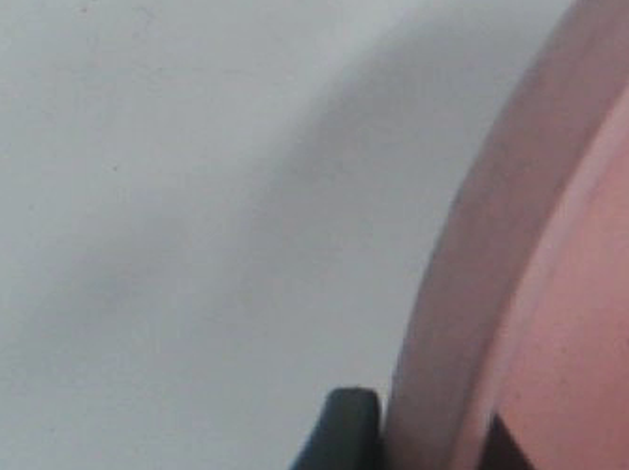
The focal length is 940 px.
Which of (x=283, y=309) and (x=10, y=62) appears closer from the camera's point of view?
(x=10, y=62)

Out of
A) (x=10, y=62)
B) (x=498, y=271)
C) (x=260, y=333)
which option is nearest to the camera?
(x=498, y=271)

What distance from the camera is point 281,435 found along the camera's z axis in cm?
28.0

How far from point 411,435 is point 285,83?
0.177 m

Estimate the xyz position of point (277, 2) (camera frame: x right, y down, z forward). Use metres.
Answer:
(-0.010, -0.064, 0.259)

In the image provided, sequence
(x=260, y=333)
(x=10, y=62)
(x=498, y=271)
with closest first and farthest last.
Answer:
(x=498, y=271) < (x=10, y=62) < (x=260, y=333)

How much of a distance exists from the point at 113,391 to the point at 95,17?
0.096 metres

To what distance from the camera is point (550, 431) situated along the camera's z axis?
12.9 cm

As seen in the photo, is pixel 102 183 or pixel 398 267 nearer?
pixel 102 183

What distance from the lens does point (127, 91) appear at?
0.243 metres

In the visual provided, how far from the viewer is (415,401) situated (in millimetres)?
101

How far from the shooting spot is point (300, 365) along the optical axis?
0.918 feet

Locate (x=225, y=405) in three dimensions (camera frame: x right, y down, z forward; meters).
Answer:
(-0.025, 0.048, 0.269)

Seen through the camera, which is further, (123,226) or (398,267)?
(398,267)

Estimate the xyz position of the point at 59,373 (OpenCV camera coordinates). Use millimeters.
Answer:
(-64, 35, 246)

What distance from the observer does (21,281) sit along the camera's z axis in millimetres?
238

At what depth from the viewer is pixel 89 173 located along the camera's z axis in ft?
0.794

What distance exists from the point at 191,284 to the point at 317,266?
1.53 inches

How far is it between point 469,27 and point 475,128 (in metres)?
0.032

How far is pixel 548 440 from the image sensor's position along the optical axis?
0.423 feet

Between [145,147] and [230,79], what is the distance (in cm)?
2.9

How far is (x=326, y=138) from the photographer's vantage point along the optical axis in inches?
10.72

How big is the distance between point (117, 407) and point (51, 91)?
0.273ft
